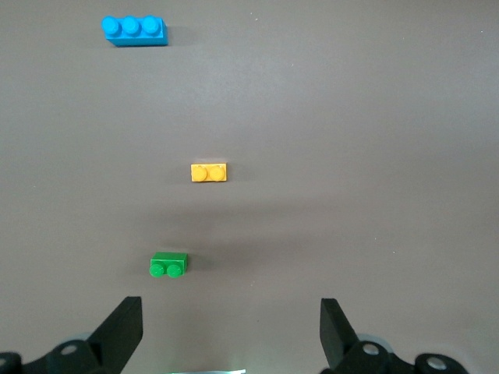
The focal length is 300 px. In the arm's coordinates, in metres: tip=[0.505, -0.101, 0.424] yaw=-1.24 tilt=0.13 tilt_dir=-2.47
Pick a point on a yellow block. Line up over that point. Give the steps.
Yellow block: pixel (209, 172)
Spot straight below the gripper: (236, 175)
Offset right in the picture ≈ -0.048 m
Offset up in the picture ≈ 0.014 m
Picture right, in the arm's axes = (cos(yaw), sin(yaw)) = (cos(-1.24), sin(-1.24)) = (0.325, -0.946)
Picture up, in the arm's axes = (-sin(yaw), cos(yaw)) = (0.946, 0.325)
Move = offset right × picture right + offset up × picture up = -0.048 × (0.325, -0.946) + 0.014 × (0.946, 0.325) = (-0.002, 0.050) m
Target = tip + move = (0.505, -0.101) + (-0.002, 0.050) = (0.503, -0.051) m
Distance to move = √((-0.002)² + 0.050²) = 0.050 m
Lined up before the move (within 0.02 m)? 0.050 ≥ 0.02, so no
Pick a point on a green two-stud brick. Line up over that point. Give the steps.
Green two-stud brick: pixel (168, 266)
Spot straight below the gripper: (236, 175)
Offset right in the picture ≈ -0.135 m
Offset up in the picture ≈ -0.162 m
Picture right, in the arm's axes = (cos(yaw), sin(yaw)) = (cos(-1.24), sin(-1.24)) = (0.325, -0.946)
Picture up, in the arm's axes = (-sin(yaw), cos(yaw)) = (0.946, 0.325)
Move = offset right × picture right + offset up × picture up = -0.135 × (0.325, -0.946) + (-0.162) × (0.946, 0.325) = (-0.197, 0.075) m
Target = tip + move = (0.505, -0.101) + (-0.197, 0.075) = (0.308, -0.026) m
Distance to move = √((-0.197)² + 0.075²) = 0.211 m
Lined up before the move (within 0.02 m)? 0.211 ≥ 0.02, so no
